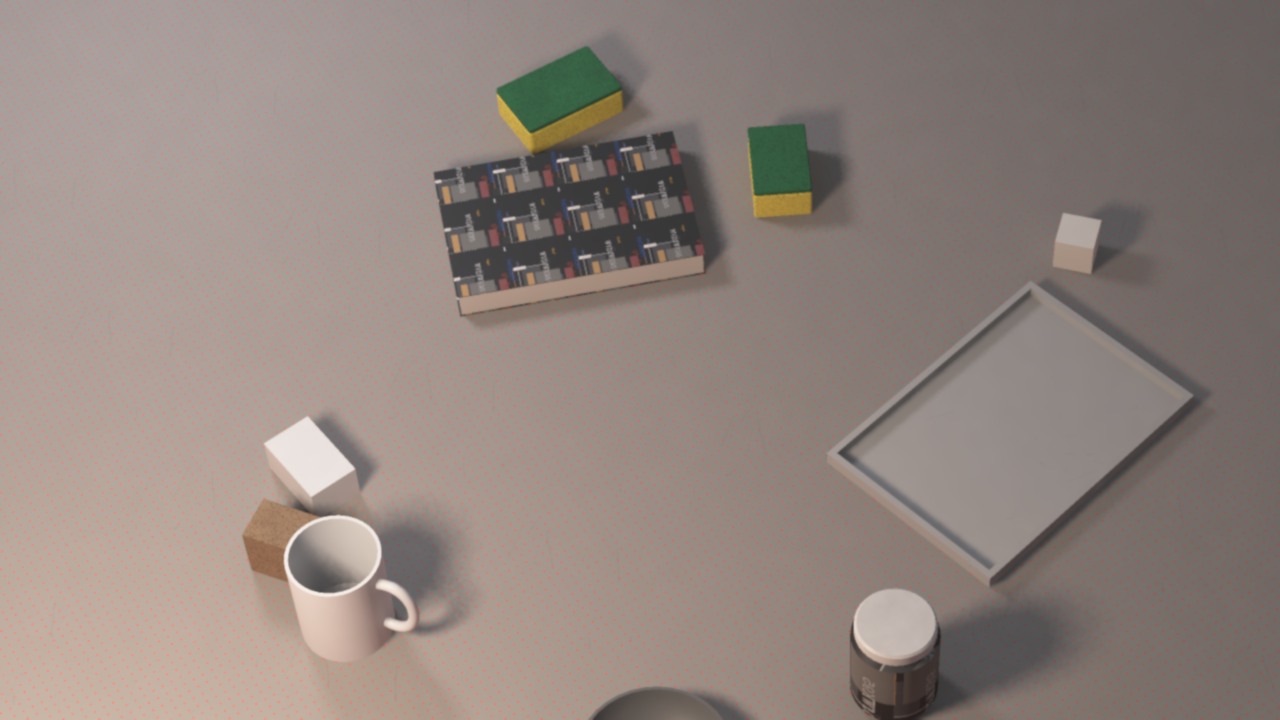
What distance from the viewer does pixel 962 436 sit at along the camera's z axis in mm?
2821

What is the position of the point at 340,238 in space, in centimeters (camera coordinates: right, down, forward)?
(-30.5, -12.4, 301.7)

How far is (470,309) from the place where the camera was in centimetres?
294.3

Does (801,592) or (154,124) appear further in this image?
(154,124)

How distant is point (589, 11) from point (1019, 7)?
462 millimetres

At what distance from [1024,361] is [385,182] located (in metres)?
0.69

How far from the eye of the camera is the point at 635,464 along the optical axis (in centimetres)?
282.4

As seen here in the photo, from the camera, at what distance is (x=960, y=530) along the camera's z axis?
275.5cm

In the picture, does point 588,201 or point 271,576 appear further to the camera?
point 588,201

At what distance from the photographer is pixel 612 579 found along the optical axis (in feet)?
9.00

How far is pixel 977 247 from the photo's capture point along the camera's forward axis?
2967 millimetres

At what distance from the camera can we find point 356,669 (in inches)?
106.22

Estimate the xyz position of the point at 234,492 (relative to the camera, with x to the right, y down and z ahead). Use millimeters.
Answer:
(-387, 126, 2827)

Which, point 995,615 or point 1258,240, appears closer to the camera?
point 995,615

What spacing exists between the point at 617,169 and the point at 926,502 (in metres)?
0.50

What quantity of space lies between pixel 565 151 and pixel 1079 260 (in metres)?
0.53

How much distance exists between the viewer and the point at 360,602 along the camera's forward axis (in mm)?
2639
